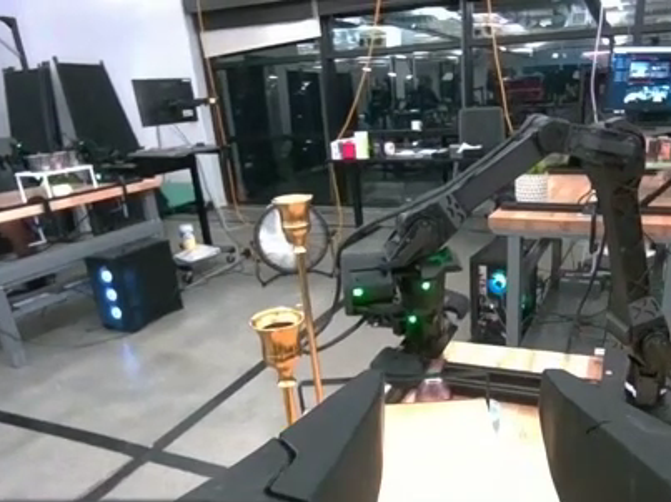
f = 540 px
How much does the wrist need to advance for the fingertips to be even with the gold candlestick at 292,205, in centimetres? 33.3 centimetres
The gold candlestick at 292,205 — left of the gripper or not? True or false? True
